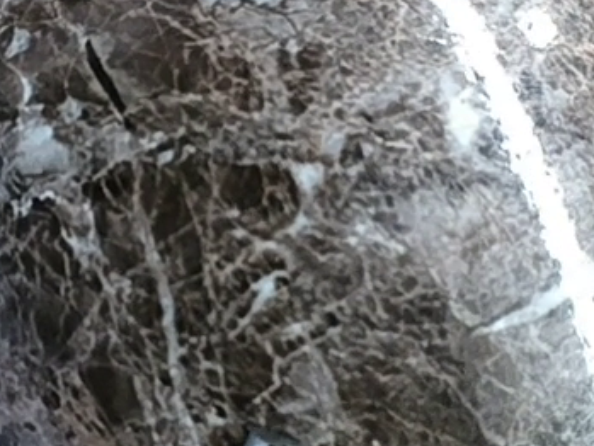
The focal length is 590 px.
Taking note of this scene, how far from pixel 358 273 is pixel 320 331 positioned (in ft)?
0.039

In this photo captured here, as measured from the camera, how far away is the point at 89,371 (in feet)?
0.328

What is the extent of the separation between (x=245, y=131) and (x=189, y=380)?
0.045m

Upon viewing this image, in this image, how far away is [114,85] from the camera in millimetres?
105

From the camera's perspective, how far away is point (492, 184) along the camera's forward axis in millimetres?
103

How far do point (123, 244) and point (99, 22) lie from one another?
0.045 m

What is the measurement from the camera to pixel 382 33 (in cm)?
10.6

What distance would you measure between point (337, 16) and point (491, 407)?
0.077 m

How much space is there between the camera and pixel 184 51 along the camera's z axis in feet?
0.347

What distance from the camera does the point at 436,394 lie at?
99 mm

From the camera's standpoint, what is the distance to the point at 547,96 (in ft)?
0.342

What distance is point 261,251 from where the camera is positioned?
0.102m

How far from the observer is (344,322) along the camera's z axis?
101 mm

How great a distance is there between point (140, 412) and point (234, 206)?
4.1 cm

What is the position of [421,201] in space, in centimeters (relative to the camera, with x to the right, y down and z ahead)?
(2.2, -0.4, 10.2)

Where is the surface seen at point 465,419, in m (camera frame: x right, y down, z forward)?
(0.031, 0.035, 0.099)

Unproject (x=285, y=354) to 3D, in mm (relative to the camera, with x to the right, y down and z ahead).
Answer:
(-2, 23, 100)

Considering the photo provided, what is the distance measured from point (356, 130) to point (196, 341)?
0.154 ft
